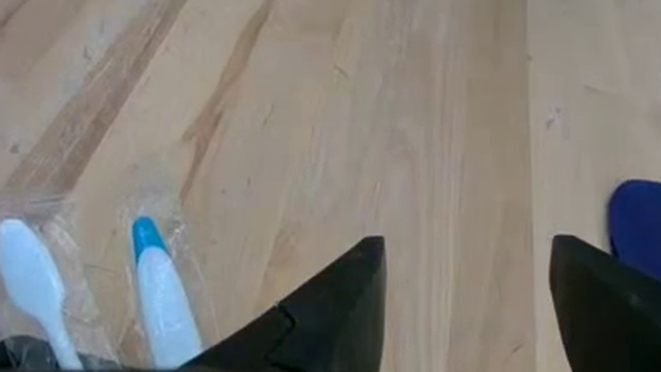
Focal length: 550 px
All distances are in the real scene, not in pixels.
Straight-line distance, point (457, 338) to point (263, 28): 22 cm.
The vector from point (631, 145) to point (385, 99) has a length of 19 cm.
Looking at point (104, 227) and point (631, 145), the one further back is point (631, 145).
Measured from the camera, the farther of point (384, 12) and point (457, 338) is point (384, 12).
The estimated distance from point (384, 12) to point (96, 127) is 20 cm.
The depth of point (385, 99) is 34 cm.
